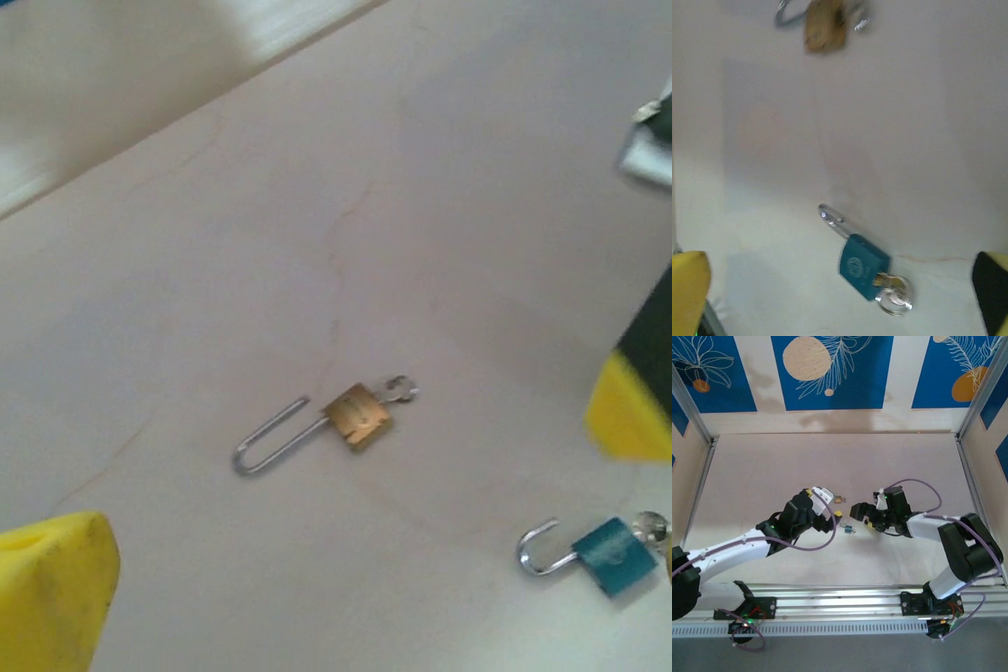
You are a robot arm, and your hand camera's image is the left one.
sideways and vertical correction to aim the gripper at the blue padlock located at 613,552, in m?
Right 0.094 m / down 0.108 m
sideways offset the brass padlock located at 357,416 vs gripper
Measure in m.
Left 0.015 m
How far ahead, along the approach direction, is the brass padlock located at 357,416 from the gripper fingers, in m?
0.167 m
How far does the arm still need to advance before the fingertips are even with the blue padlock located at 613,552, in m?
0.097 m
